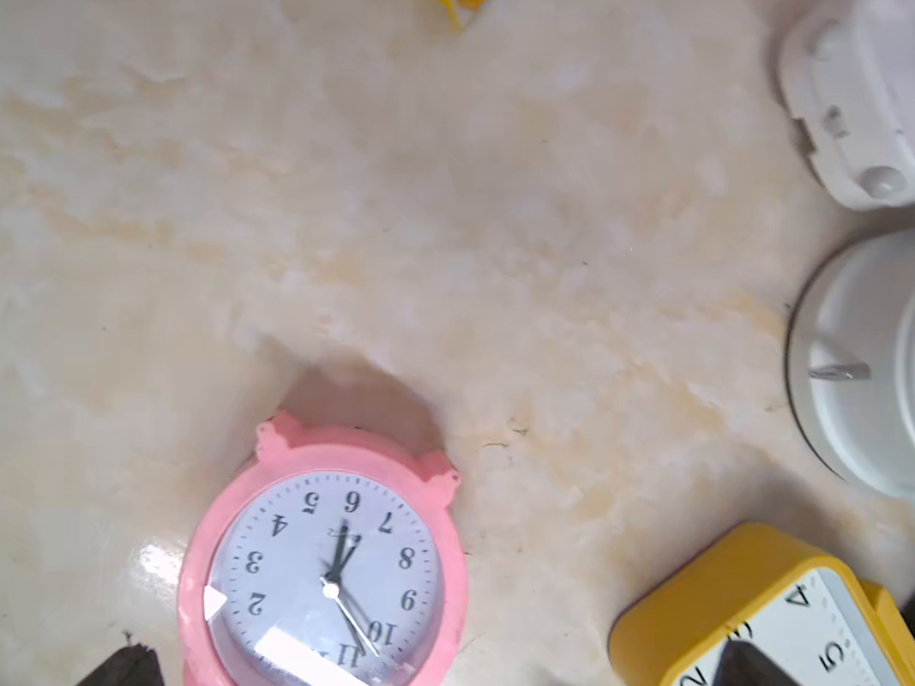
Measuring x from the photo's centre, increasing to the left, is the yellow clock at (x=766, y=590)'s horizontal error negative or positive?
Negative
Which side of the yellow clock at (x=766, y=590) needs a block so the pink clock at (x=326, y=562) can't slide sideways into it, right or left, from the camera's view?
Left
